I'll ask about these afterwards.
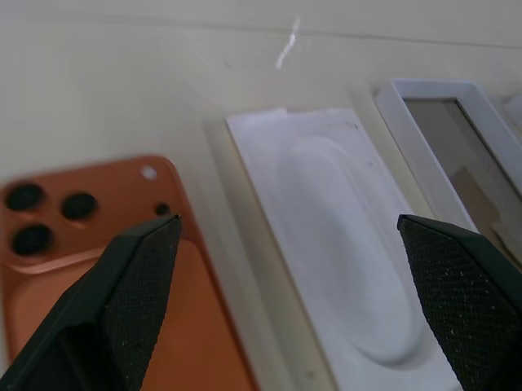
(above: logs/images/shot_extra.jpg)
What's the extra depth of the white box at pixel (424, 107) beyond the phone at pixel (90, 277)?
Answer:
20.9 cm
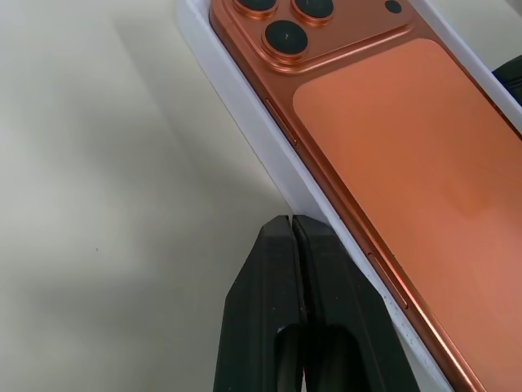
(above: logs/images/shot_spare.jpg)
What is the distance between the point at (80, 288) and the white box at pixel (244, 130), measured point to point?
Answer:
6.7 cm
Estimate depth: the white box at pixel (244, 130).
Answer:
10.5 cm
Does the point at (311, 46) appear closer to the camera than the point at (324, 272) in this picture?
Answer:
No
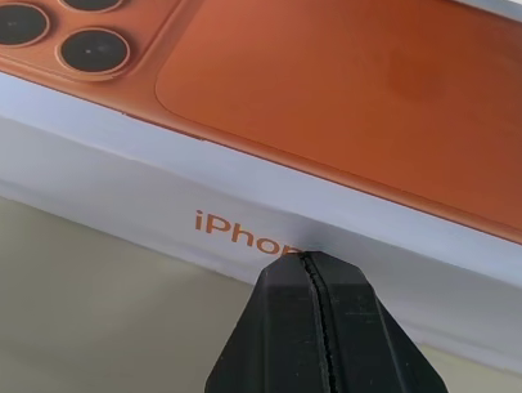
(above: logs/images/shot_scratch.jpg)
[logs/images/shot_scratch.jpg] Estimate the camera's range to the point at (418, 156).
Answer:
9.8 cm
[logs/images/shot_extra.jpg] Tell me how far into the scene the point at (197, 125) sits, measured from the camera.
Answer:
20.0 cm
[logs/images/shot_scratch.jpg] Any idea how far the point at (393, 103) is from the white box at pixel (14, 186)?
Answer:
8.6 cm
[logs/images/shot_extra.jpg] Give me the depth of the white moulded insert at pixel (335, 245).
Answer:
18.1 cm
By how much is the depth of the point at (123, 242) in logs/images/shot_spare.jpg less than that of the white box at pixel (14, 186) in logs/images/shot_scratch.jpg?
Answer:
2.1 cm
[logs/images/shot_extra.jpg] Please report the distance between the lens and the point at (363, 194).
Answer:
20.5 cm
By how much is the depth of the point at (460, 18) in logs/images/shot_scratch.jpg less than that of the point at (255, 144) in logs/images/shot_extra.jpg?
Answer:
7.2 cm
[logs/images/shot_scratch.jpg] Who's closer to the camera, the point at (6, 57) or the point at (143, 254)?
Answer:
The point at (6, 57)
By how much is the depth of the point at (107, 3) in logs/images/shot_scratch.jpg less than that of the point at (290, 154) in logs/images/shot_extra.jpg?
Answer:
9.4 cm
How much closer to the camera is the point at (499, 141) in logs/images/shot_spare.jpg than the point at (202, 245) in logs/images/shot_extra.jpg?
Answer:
4.6 cm
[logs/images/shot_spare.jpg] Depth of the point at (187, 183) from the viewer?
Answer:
10.4 cm
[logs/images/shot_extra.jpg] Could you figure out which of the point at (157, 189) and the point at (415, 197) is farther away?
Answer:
The point at (415, 197)
